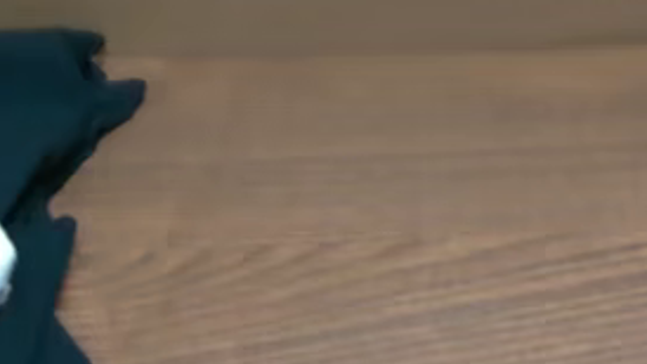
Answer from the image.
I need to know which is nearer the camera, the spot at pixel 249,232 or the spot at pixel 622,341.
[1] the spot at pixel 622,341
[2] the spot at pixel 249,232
1
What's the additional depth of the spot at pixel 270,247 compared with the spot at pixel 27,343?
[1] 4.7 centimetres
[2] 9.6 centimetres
2
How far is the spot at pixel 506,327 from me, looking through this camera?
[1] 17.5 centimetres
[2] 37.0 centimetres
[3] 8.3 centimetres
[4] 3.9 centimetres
2
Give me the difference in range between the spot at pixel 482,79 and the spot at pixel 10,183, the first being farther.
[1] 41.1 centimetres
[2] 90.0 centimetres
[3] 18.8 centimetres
3
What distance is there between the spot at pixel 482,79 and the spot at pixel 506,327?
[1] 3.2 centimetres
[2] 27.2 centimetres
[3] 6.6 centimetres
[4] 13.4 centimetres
2
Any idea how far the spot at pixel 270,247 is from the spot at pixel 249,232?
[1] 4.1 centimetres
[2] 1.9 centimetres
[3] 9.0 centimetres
2
